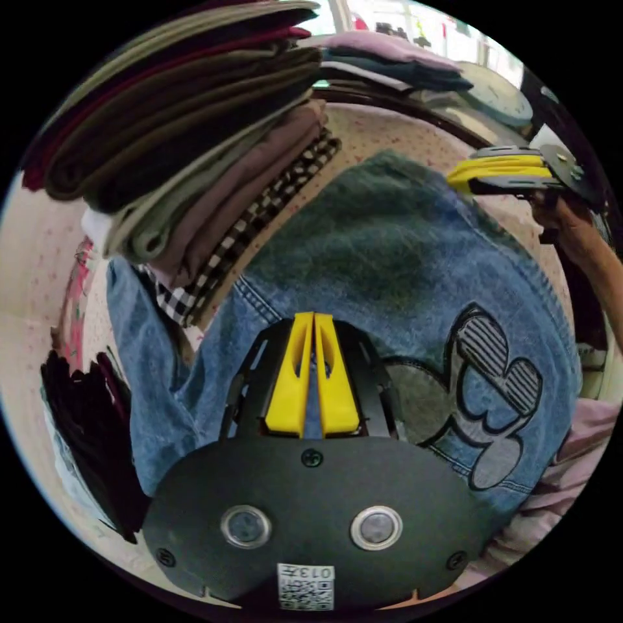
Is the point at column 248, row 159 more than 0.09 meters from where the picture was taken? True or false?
true
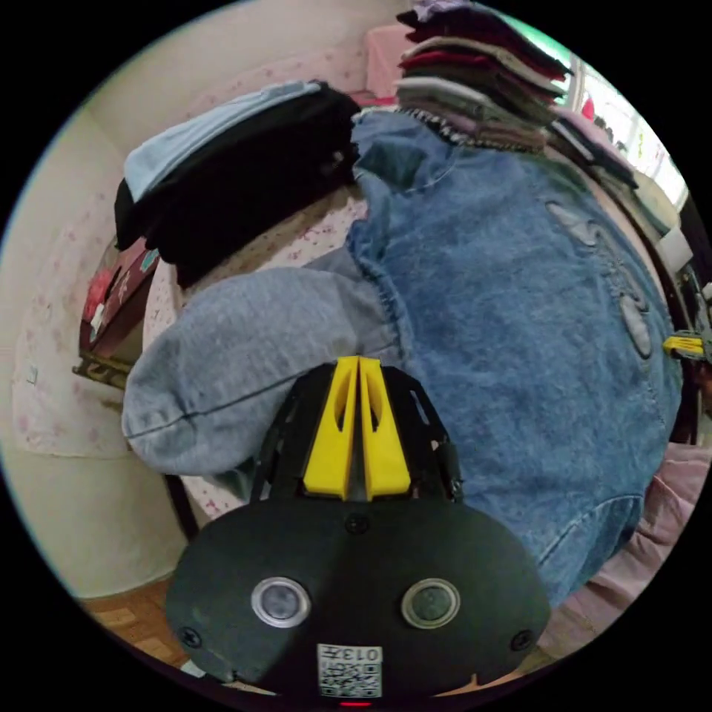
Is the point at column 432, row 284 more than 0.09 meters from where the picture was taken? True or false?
true
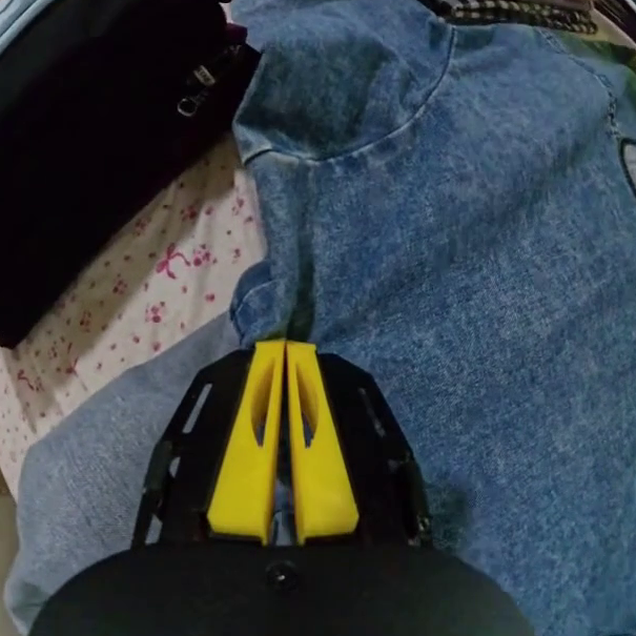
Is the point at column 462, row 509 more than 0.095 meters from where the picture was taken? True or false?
true
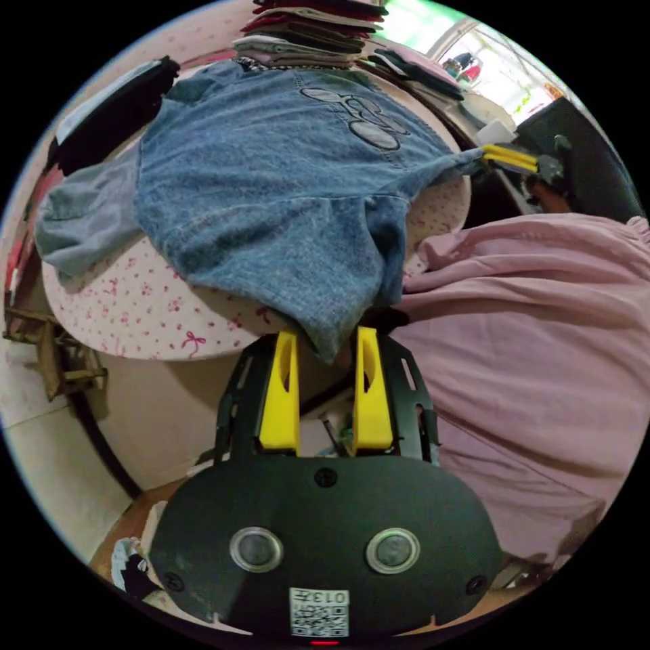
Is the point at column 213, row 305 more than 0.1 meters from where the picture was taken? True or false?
true
